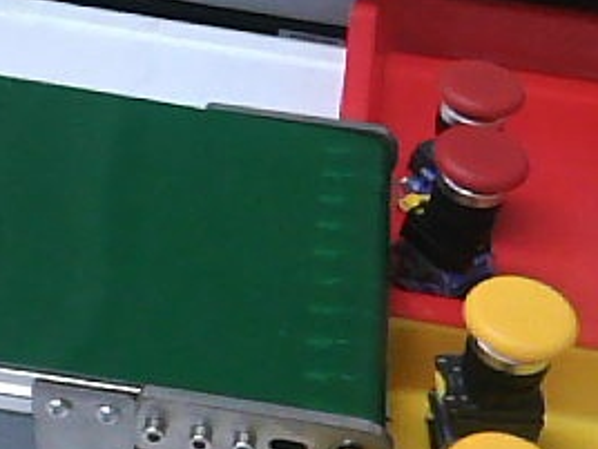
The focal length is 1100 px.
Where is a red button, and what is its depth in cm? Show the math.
Pixel: (483, 90)
Edges: (440, 80), (523, 101)
Size in the image = √((523 − 440)² + (101 − 80)²) = 86 px
Real size ≈ 3.5 cm
Depth = focal length × real size / size in the image = 1100 × 3.5 / 86 = 44.8 cm
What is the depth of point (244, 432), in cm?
34.2
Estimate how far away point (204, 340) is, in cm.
35.7
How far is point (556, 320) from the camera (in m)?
0.37
